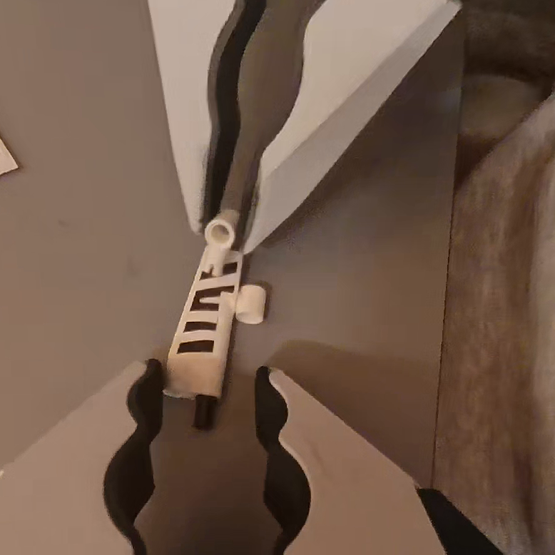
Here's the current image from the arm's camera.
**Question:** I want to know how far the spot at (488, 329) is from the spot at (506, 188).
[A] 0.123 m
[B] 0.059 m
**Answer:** B

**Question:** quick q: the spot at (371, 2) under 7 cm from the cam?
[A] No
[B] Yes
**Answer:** A

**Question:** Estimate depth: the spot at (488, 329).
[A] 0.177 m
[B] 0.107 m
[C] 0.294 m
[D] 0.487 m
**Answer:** A

